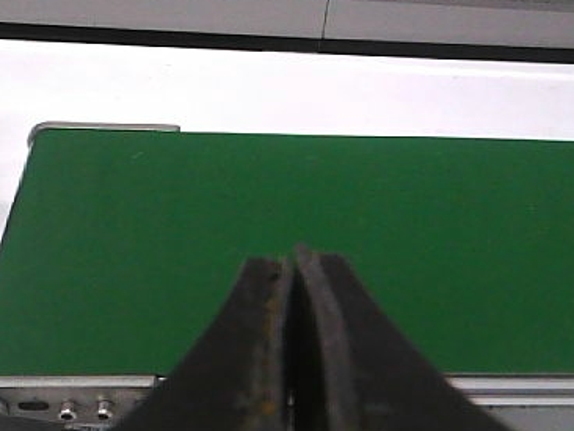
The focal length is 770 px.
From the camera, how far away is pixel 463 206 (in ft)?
1.303

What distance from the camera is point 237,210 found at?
0.383 meters

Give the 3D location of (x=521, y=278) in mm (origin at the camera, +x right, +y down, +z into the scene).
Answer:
(110, 29, 366)

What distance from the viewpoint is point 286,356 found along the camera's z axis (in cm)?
9.6

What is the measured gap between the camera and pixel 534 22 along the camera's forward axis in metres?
0.595

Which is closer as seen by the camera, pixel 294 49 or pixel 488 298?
pixel 488 298

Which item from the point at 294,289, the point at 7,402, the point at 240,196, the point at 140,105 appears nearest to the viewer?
the point at 294,289

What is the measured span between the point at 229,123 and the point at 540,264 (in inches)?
9.60

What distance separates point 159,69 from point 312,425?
1.631ft

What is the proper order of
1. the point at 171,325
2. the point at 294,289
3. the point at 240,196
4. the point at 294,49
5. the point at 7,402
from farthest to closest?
1. the point at 294,49
2. the point at 240,196
3. the point at 171,325
4. the point at 7,402
5. the point at 294,289

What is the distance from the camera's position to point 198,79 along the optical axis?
566 millimetres

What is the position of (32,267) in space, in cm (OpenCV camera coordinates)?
(-11.4, 2.3, 35.0)

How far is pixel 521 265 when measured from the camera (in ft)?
1.218

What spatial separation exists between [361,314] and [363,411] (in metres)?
0.024

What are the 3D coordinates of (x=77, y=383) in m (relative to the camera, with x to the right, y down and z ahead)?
(-0.082, 0.065, 0.311)

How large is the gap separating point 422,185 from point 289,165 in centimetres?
7.1

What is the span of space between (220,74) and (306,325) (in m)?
0.485

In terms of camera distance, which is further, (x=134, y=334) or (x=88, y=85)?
(x=88, y=85)

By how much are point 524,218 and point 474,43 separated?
0.260 m

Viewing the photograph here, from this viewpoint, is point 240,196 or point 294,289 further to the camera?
point 240,196

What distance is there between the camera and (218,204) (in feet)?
1.262

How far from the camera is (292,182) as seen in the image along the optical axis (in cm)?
40.0

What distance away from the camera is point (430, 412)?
7.5cm
